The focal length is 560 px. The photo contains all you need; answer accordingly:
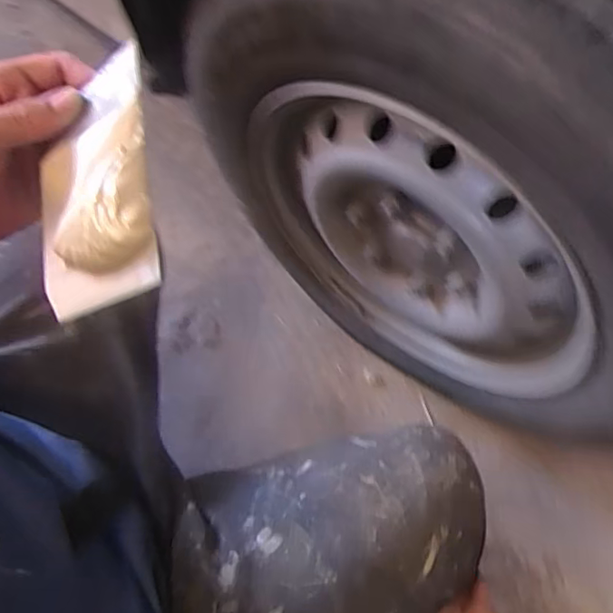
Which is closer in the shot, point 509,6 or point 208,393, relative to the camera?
point 509,6

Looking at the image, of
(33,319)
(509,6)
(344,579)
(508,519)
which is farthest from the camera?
(508,519)

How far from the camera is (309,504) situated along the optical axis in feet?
1.78

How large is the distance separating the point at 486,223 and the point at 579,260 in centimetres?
10.0

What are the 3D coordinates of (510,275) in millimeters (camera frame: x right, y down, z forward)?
(197, -30, 541)

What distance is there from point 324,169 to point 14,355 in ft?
1.20

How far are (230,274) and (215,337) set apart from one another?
0.367ft

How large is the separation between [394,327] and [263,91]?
38.3 centimetres

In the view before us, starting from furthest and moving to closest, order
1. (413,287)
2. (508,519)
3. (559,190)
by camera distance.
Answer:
(508,519) → (413,287) → (559,190)

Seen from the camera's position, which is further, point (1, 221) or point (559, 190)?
point (559, 190)

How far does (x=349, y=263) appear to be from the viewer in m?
0.75

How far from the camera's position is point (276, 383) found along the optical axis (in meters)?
0.92

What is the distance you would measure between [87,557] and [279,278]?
616 millimetres

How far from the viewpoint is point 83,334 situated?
0.58m

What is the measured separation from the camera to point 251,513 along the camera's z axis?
1.770ft

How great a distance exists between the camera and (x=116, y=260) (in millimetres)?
268

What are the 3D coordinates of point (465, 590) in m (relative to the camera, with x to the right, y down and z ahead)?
(0.161, 0.287, 0.565)

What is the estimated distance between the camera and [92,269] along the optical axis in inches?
10.78

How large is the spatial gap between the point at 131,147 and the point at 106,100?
50 mm

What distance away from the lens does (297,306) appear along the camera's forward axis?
3.136 feet

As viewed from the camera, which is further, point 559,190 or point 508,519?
point 508,519

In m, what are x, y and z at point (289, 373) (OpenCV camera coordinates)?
(-0.028, 0.111, 0.930)

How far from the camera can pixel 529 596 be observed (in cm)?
83.2
